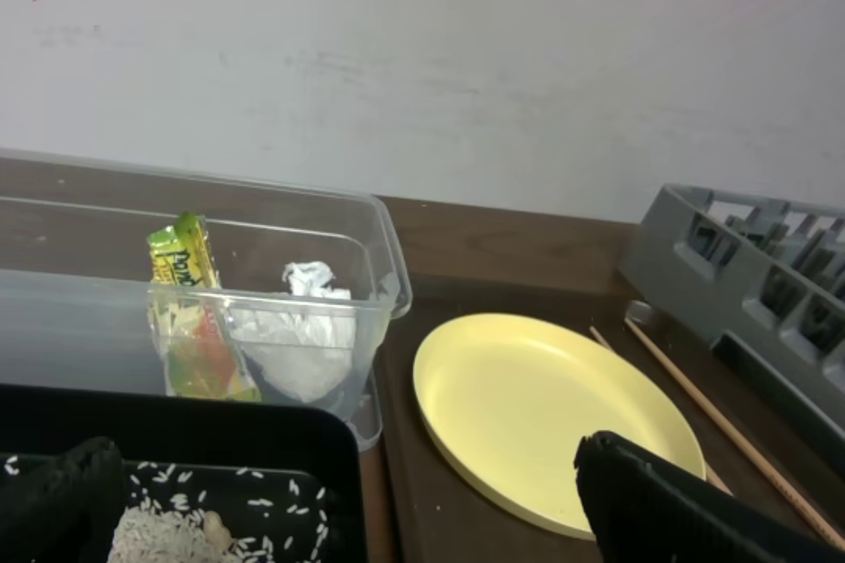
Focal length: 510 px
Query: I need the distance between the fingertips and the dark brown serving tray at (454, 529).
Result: approx 0.201 meters
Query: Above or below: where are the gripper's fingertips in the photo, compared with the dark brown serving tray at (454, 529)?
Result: above
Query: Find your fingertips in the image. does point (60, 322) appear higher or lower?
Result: higher
